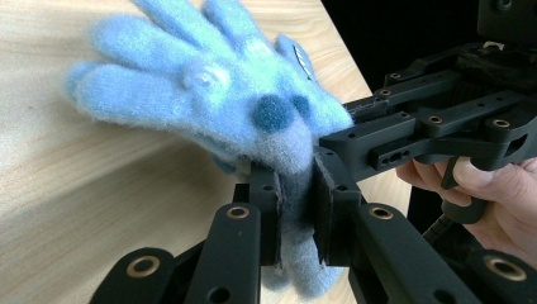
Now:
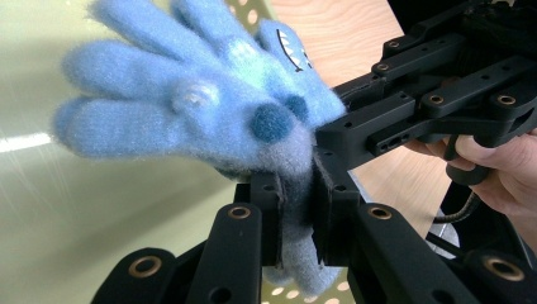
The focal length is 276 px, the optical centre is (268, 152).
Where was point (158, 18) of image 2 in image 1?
moved
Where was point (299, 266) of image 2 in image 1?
moved
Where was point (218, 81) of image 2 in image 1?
moved
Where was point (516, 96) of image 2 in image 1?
moved
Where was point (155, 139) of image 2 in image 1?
moved
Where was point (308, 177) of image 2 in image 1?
moved
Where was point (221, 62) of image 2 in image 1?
moved
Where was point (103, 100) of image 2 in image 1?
moved
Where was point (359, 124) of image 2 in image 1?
moved
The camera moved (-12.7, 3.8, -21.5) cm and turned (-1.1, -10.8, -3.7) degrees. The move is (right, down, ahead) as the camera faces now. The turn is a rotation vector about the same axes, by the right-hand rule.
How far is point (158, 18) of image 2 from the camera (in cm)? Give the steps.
Same point in image 1: it moved, so can't triangulate
Estimated depth ~ 8.6 cm
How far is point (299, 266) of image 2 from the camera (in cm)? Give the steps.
Same point in image 1: it moved, so can't triangulate
Estimated depth ~ 8.9 cm
